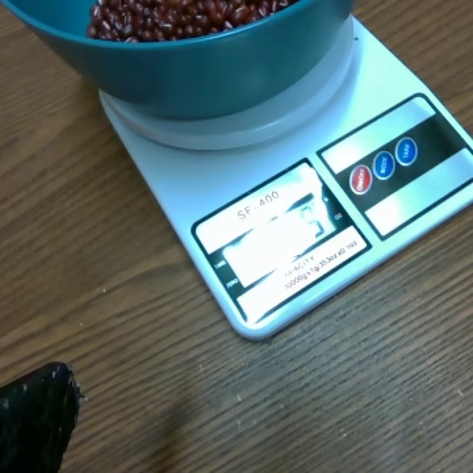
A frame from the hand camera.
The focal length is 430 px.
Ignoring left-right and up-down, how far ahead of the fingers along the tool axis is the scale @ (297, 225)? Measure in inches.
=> ~4.6 in.
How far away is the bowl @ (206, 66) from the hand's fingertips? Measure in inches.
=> ~4.5 in.
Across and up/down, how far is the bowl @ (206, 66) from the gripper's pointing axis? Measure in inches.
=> Left 1.1 in, then up 2.4 in.
